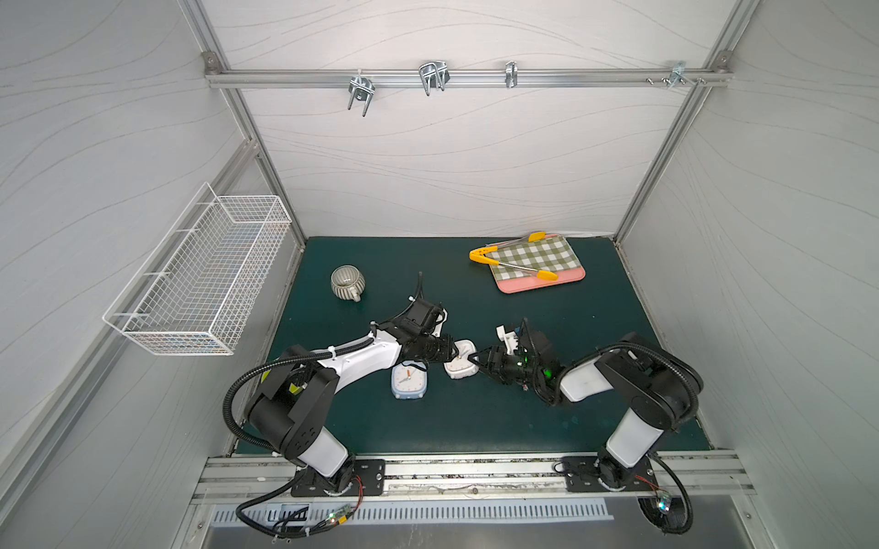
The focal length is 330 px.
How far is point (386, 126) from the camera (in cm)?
93.9
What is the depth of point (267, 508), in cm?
71.2
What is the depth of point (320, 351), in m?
0.502
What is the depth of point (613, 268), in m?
1.168
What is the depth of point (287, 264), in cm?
118.5
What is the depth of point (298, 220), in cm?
118.9
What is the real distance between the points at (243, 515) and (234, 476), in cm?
13.7
